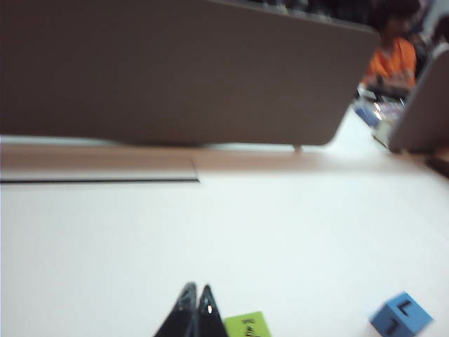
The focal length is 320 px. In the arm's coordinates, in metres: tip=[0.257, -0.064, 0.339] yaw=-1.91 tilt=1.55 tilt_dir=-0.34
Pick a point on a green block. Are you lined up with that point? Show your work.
Green block: at (248, 325)
Where the gripper would land if it went straight down: below the image
Error right in the image ≈ 0.078 m
Error up in the image ≈ 0.174 m
Image right, in the arm's axes = (cos(yaw), sin(yaw)) = (cos(-1.91), sin(-1.91)) = (-0.333, -0.943)
Image up, in the arm's axes = (-sin(yaw), cos(yaw)) = (0.943, -0.333)
Move = error right · image right + error up · image up = 0.078 · (-0.333, -0.943) + 0.174 · (0.943, -0.333) = (0.138, -0.131) m
Goal = tip + move = (0.257, -0.064) + (0.138, -0.131) = (0.395, -0.195) m
Distance to move = √(0.138² + (-0.131)²) = 0.190 m
Lined up (within 0.02 m)? 0.190 ≥ 0.02, so no
